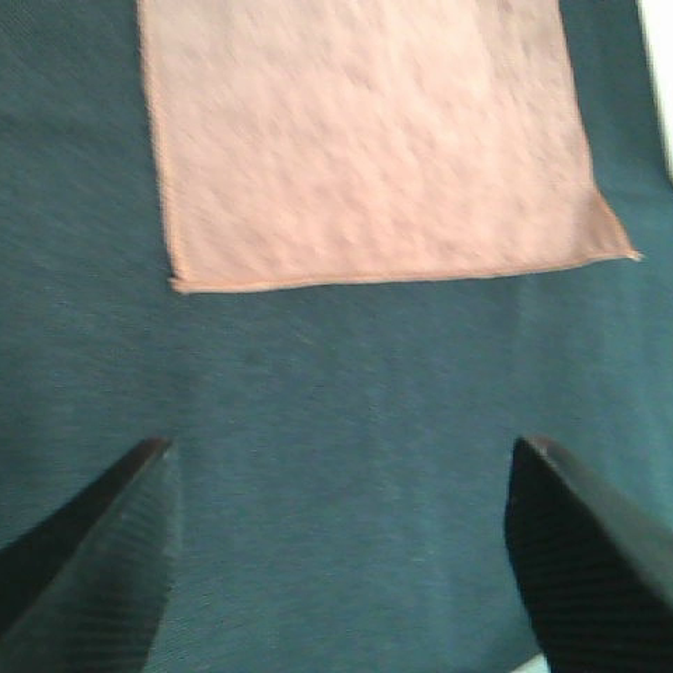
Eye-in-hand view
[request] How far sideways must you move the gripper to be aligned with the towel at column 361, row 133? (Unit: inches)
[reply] right by 0.5 in
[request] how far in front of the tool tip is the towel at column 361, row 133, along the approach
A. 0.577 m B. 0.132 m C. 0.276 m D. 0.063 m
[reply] C.
